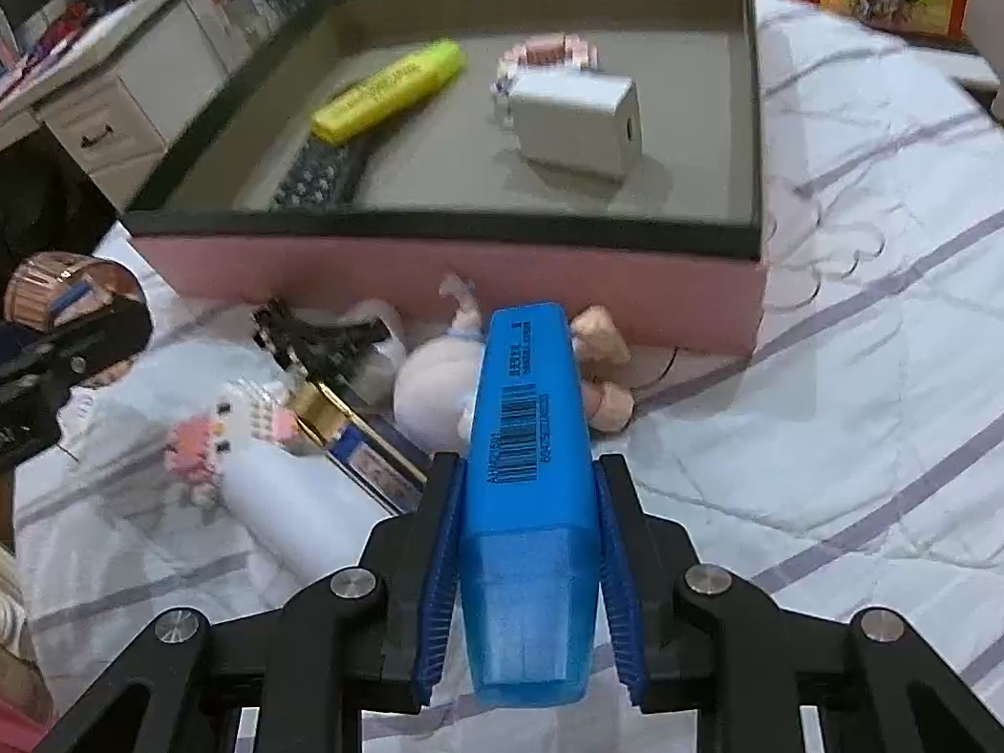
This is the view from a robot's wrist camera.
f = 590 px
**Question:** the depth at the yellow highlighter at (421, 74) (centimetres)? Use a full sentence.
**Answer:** The yellow highlighter at (421, 74) sits 30 centimetres from the camera.

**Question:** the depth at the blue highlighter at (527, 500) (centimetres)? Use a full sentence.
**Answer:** The blue highlighter at (527, 500) sits 10 centimetres from the camera.

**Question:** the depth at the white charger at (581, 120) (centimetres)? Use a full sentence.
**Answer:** The white charger at (581, 120) sits 22 centimetres from the camera.

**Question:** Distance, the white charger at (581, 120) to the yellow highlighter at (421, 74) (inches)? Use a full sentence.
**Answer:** The yellow highlighter at (421, 74) lies at a distance from the white charger at (581, 120) of about 5 inches.

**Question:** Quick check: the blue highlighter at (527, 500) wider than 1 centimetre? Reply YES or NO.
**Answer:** YES

